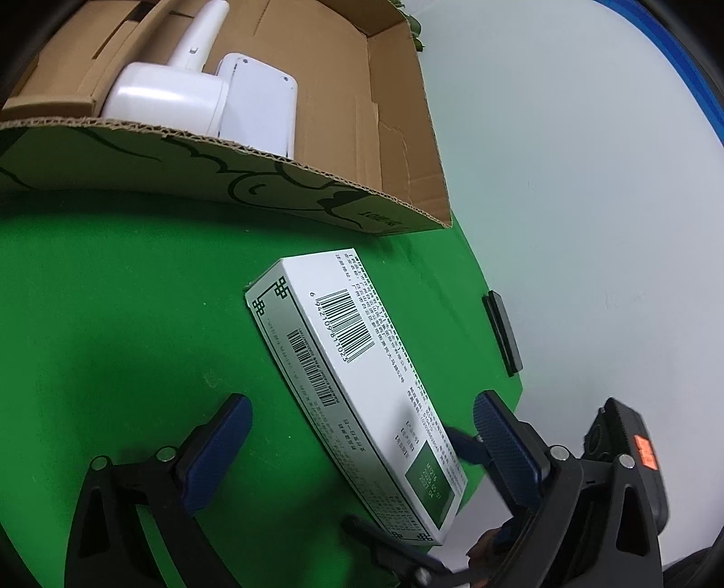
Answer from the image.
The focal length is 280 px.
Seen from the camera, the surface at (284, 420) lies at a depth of 12.7 cm.
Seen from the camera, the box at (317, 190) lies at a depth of 13.2 cm.
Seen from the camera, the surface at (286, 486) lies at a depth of 11.4 cm.
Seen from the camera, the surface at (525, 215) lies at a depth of 49.7 cm.
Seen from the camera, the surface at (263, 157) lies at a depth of 8.9 cm.
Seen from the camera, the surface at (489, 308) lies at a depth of 46.3 cm.
